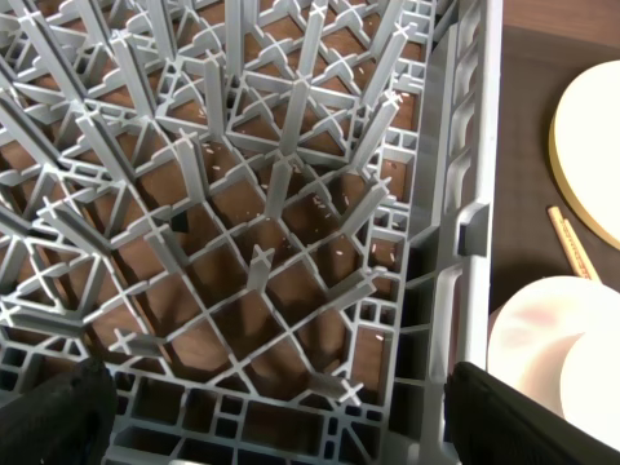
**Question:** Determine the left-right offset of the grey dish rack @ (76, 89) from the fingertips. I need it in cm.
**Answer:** 14.7 cm to the left

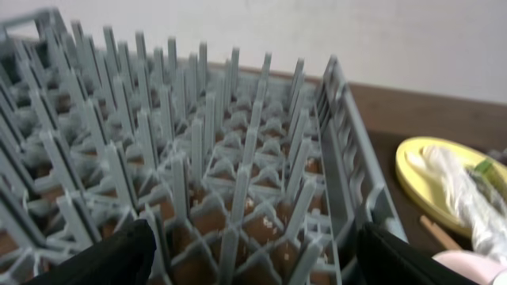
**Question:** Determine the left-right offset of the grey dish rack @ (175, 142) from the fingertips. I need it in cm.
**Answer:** 10.4 cm to the left

